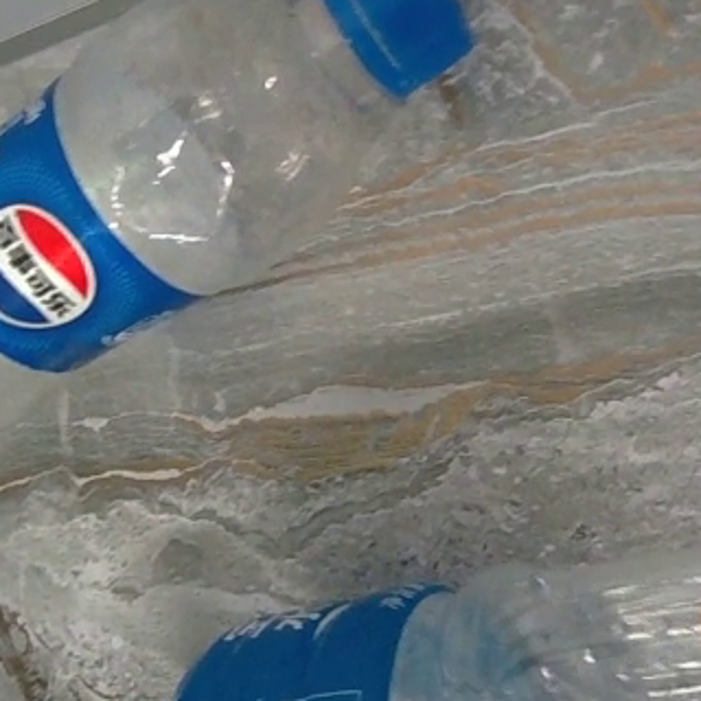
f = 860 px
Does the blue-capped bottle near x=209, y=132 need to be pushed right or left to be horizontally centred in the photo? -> Right.
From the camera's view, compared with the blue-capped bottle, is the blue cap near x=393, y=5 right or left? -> Right.
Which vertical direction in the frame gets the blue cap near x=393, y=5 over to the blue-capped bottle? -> Down.
